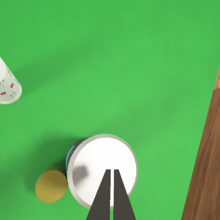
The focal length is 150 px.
Q1. For alignment with the cylinder at (52, 184), would you move the gripper left or right?
A1. I'm going with left.

Q2. The cylinder at (52, 184) — depth? No need to be exact.
A2. Approximately 191mm.

Q3. The can at (95, 164) — depth? No need to be exact.
A3. Close to 135mm.

